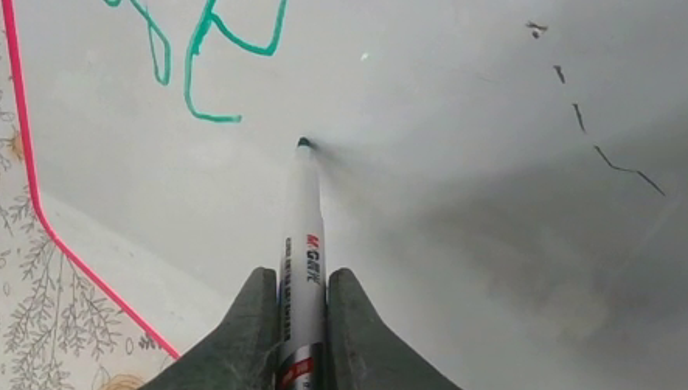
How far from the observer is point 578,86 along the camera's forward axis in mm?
145

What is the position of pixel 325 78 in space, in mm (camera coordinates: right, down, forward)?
(-5, -32, 186)

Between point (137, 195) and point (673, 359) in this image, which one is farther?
point (137, 195)

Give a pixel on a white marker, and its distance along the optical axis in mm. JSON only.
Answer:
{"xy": [306, 208], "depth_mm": 159}

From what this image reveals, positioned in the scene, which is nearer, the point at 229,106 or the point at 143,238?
the point at 229,106

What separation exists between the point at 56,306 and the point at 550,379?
30.2 centimetres

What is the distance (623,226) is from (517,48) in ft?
0.153

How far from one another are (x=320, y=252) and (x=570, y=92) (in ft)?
0.209

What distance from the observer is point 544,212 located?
16.5 centimetres

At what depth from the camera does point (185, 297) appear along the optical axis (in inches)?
12.00

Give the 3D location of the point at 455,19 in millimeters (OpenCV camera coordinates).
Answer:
(25, -40, 155)

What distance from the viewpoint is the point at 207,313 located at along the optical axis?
0.977 ft

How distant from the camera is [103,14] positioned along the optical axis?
23.2 cm

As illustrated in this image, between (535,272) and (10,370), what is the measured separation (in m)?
0.336

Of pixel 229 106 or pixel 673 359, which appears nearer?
pixel 673 359

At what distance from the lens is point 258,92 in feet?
0.673

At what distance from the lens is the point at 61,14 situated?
0.248m

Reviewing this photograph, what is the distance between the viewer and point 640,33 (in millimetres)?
132
